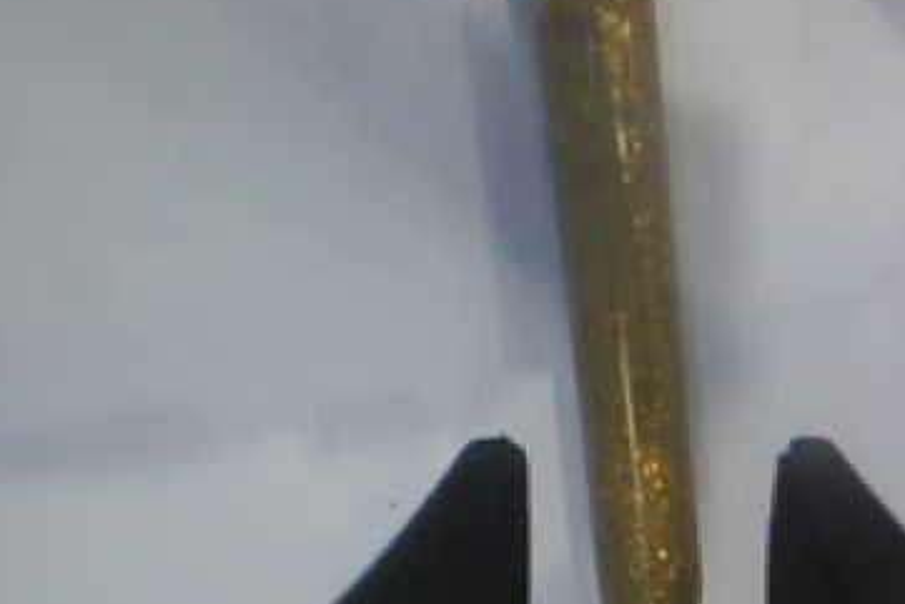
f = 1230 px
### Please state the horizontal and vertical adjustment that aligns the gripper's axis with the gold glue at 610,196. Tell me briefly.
You'd move 0.5 cm to the left and 2.0 cm up.

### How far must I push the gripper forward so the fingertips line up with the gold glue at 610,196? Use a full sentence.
Projected onto the approach axis, the distance from the fingertips to the gold glue at 610,196 comes to 3.8 cm.

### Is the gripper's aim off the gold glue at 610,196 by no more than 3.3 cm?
Yes.

